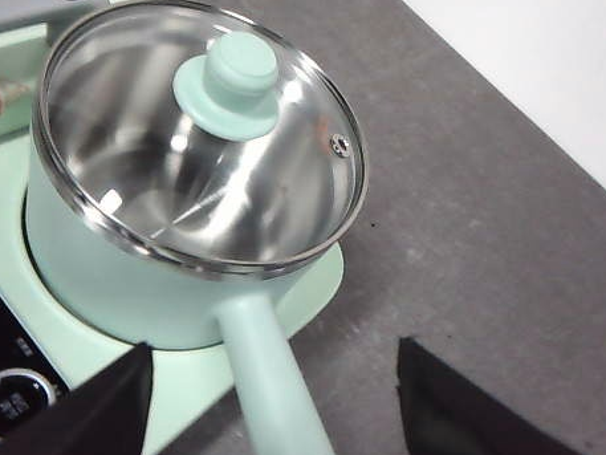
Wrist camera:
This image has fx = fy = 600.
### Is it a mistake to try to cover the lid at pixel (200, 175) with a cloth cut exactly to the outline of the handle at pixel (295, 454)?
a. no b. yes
b

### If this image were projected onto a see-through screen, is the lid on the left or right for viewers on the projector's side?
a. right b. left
b

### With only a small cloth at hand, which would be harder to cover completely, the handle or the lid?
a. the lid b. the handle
a

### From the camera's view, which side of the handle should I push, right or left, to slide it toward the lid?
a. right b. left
a

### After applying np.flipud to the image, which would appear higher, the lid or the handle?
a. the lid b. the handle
b

